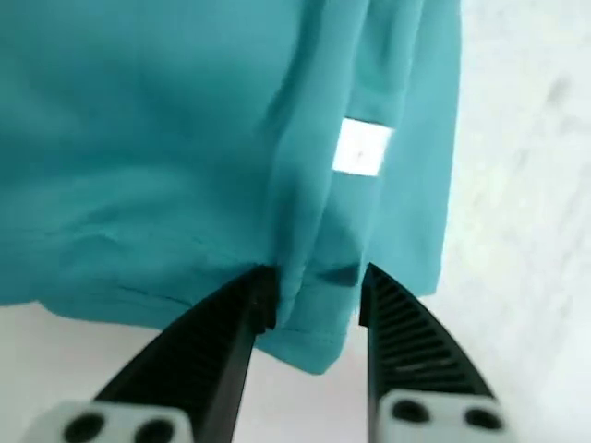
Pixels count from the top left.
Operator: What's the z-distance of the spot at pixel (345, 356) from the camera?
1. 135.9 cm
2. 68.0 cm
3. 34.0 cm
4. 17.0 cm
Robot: 4.
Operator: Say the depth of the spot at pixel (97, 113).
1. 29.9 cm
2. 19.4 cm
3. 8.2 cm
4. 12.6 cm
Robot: 4.
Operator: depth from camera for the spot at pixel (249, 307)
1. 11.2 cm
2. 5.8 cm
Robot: 1.
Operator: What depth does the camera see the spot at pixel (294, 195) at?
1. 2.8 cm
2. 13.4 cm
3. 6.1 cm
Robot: 2.
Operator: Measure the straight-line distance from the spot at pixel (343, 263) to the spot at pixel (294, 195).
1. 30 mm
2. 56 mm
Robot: 1.
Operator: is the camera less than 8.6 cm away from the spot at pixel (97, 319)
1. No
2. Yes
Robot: 1.
